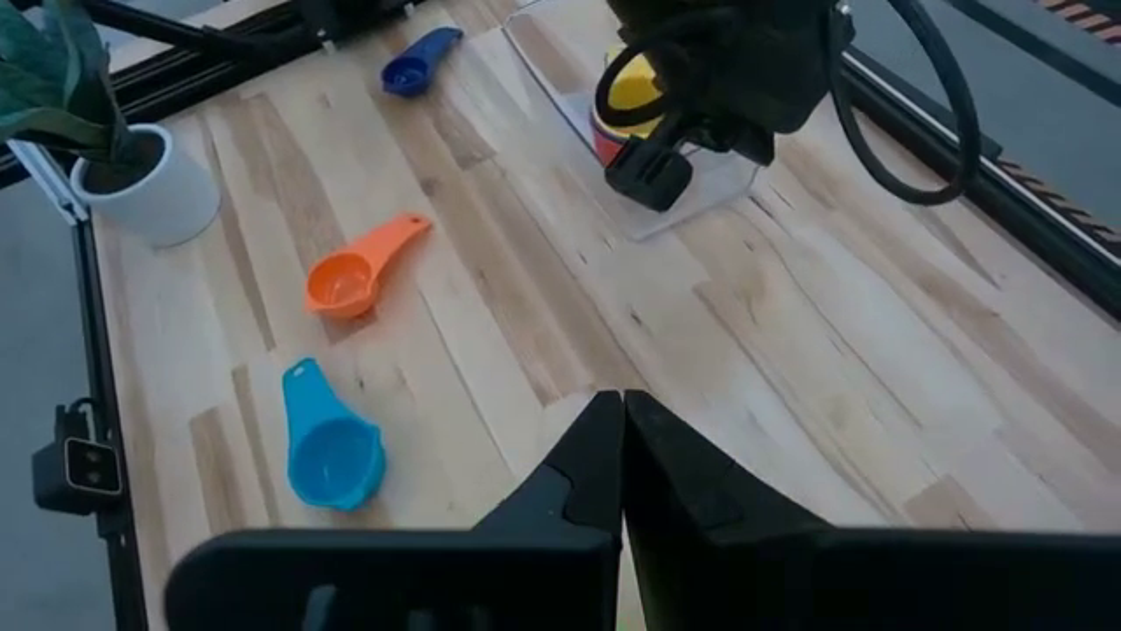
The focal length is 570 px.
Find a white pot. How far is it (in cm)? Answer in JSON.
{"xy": [165, 207], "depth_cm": 53.3}
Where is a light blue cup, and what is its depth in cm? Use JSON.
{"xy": [337, 453], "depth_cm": 41.5}
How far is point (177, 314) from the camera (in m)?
0.524
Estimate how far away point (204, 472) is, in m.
0.447
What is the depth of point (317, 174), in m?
0.592
